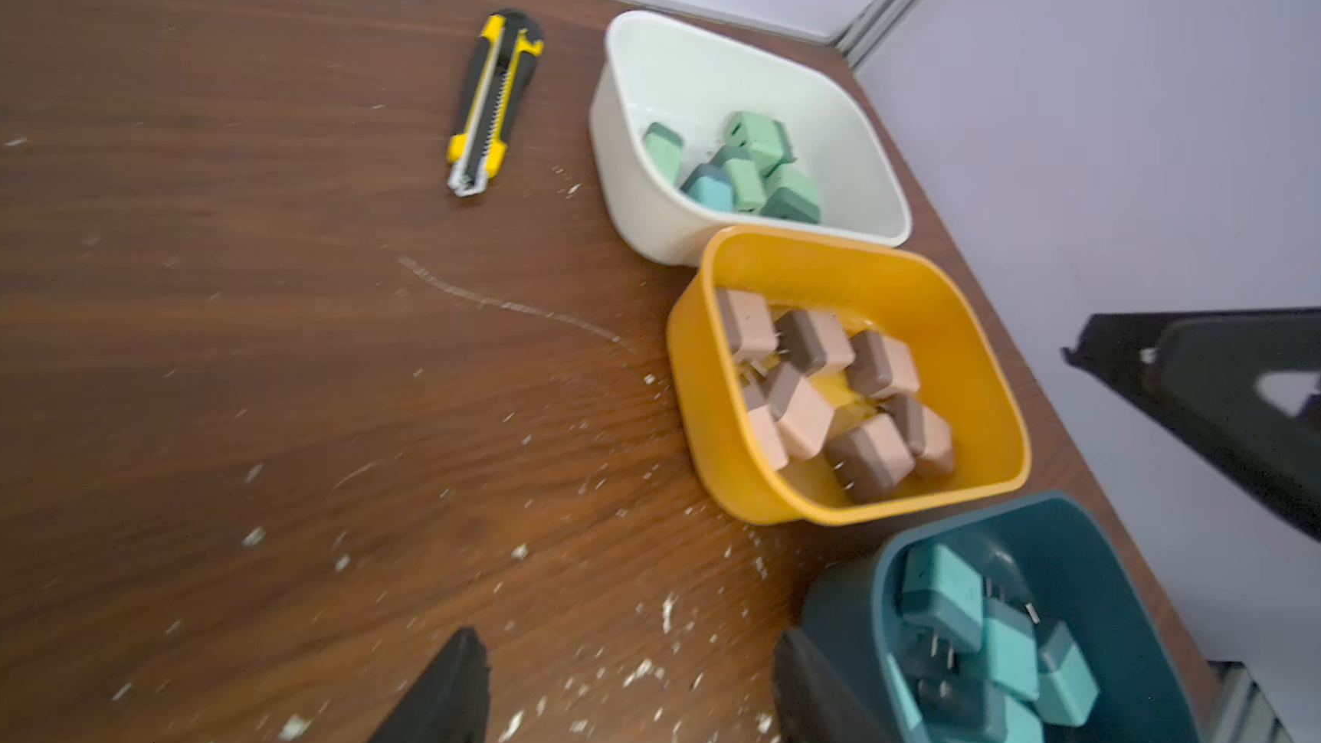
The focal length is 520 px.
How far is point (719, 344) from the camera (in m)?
0.264
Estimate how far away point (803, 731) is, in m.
0.073
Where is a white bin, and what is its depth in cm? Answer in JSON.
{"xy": [680, 77], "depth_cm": 40.2}
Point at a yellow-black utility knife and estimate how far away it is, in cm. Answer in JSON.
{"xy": [511, 42], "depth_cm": 35.9}
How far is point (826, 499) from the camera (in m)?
0.329
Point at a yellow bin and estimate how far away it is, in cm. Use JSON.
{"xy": [884, 288], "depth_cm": 39.7}
